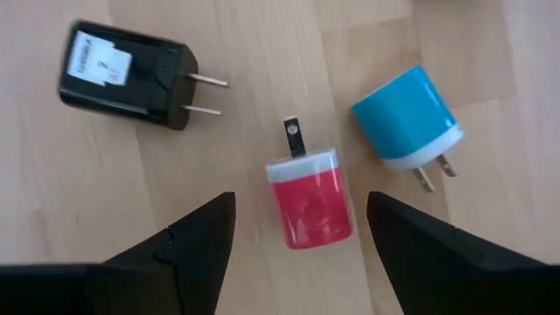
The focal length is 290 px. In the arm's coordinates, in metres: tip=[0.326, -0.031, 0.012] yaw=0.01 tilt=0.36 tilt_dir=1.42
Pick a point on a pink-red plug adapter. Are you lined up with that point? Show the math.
Pink-red plug adapter: at (309, 197)
Spot straight below the gripper: (306, 204)
Gap right in the picture ≈ 0.001 m
Gap up in the picture ≈ 0.003 m
Picture right, in the arm's axes = (cos(yaw), sin(yaw)) = (cos(0.01), sin(0.01)) = (1.000, 0.010)
Picture up, in the arm's axes = (-sin(yaw), cos(yaw)) = (-0.010, 1.000)
Move = gap right × picture right + gap up × picture up = 0.001 × (1.000, 0.010) + 0.003 × (-0.010, 1.000) = (0.001, 0.003) m
Goal = tip + move = (0.326, -0.031) + (0.001, 0.003) = (0.327, -0.028) m
Distance to move = √(0.001² + 0.003²) = 0.003 m
Lined up (within 0.02 m)? 0.003 < 0.02, so yes
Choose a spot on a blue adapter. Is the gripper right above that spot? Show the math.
Blue adapter: at (407, 118)
Spot straight below the gripper: (306, 204)
Gap right in the picture ≈ 0.039 m
Gap up in the picture ≈ 0.034 m
Picture right, in the arm's axes = (cos(yaw), sin(yaw)) = (cos(0.01), sin(0.01)) = (1.000, 0.010)
Picture up, in the arm's axes = (-sin(yaw), cos(yaw)) = (-0.010, 1.000)
Move = gap right × picture right + gap up × picture up = 0.039 × (1.000, 0.010) + 0.034 × (-0.010, 1.000) = (0.039, 0.034) m
Goal = tip + move = (0.326, -0.031) + (0.039, 0.034) = (0.365, 0.003) m
Distance to move = √(0.039² + 0.034²) = 0.052 m
Lined up (within 0.02 m)? 0.052 ≥ 0.02, so no
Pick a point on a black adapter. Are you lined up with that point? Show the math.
Black adapter: at (126, 74)
Spot straight below the gripper: (306, 204)
Gap right in the picture ≈ -0.064 m
Gap up in the picture ≈ 0.047 m
Picture right, in the arm's axes = (cos(yaw), sin(yaw)) = (cos(0.01), sin(0.01)) = (1.000, 0.010)
Picture up, in the arm's axes = (-sin(yaw), cos(yaw)) = (-0.010, 1.000)
Move = gap right × picture right + gap up × picture up = -0.064 × (1.000, 0.010) + 0.047 × (-0.010, 1.000) = (-0.064, 0.046) m
Goal = tip + move = (0.326, -0.031) + (-0.064, 0.046) = (0.262, 0.015) m
Distance to move = √((-0.064)² + 0.046²) = 0.079 m
Lined up (within 0.02 m)? 0.079 ≥ 0.02, so no
